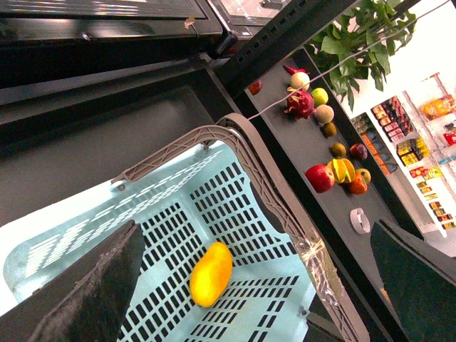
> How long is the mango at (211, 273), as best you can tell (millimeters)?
110
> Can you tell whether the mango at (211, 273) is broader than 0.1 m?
No.
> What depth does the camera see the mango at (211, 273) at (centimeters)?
50.6
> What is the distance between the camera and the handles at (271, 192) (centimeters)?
25.3
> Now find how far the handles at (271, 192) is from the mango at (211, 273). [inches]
12.1
